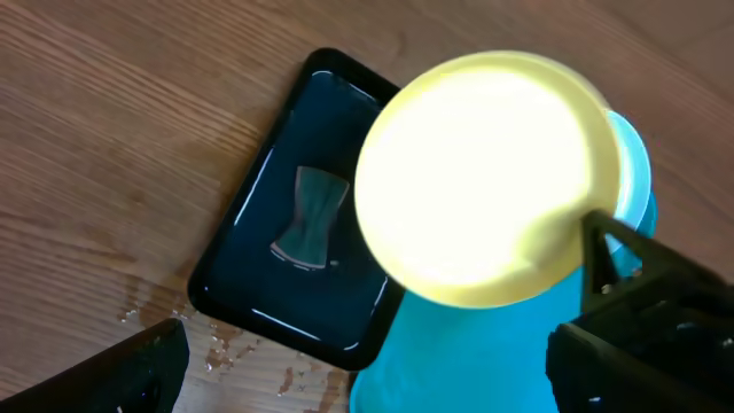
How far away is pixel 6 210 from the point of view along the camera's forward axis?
1.025 feet

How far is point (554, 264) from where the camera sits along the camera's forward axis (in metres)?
0.30

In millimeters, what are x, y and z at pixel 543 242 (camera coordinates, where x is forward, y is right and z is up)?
(292, 136, -28)

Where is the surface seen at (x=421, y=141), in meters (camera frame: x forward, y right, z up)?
(0.261, 0.036, 0.046)

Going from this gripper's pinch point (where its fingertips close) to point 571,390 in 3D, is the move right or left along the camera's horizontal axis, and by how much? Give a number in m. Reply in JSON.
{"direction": "right", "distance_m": 0.048}

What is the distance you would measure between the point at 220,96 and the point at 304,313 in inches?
9.07

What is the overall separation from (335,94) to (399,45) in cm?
9.8

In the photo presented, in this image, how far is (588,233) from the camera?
0.867 ft

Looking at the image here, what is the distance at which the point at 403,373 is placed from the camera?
1.331ft

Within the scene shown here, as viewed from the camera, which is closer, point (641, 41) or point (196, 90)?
point (196, 90)

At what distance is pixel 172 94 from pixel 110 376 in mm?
345

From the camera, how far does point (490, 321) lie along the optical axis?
17.19 inches

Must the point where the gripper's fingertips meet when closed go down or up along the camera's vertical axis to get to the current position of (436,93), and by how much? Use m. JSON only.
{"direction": "up", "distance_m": 0.108}

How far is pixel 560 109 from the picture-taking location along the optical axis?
241 millimetres

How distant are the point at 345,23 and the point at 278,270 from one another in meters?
0.27

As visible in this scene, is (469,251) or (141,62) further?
(141,62)

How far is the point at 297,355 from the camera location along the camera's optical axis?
14.81 inches

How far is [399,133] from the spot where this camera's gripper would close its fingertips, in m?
0.19

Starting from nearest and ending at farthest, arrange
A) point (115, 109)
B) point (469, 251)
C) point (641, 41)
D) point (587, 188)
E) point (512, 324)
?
1. point (587, 188)
2. point (469, 251)
3. point (115, 109)
4. point (512, 324)
5. point (641, 41)

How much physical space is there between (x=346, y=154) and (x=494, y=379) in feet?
1.03

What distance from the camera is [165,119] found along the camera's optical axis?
1.144ft

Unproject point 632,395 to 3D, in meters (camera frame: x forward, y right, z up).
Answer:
(0.067, 0.048, -0.034)

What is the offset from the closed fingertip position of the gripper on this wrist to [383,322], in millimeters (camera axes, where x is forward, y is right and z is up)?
(291, 15, -86)

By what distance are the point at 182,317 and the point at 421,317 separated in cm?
24.2

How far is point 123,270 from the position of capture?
0.34 metres

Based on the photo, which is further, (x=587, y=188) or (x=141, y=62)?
(x=141, y=62)

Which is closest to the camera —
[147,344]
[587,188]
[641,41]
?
[147,344]
